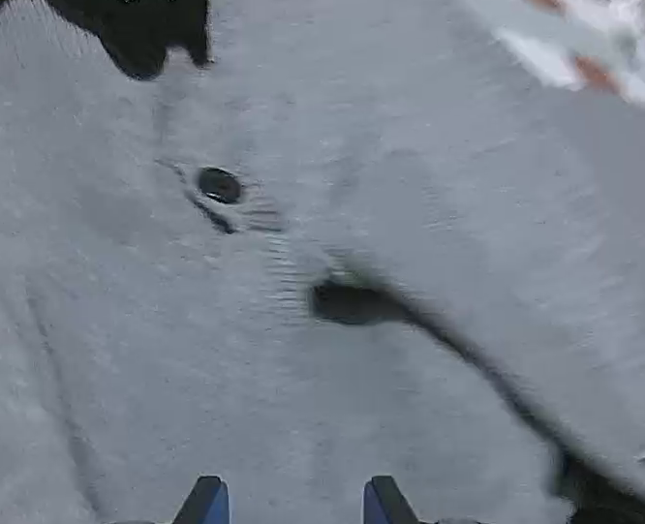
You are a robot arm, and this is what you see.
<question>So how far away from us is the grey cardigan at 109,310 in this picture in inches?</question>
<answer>The estimated depth of the grey cardigan at 109,310 from the camera is 9.3 inches.</answer>
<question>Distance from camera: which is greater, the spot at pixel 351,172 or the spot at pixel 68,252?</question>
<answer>Of the spot at pixel 351,172 and the spot at pixel 68,252, the one with the larger depth is the spot at pixel 351,172.</answer>
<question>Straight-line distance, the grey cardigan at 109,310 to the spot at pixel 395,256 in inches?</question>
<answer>In the real scene, the grey cardigan at 109,310 and the spot at pixel 395,256 are separated by 4.9 inches, point to point.</answer>
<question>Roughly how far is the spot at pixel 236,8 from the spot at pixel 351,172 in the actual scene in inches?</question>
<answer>Taking depth into account, the spot at pixel 236,8 and the spot at pixel 351,172 are 4.0 inches apart.</answer>
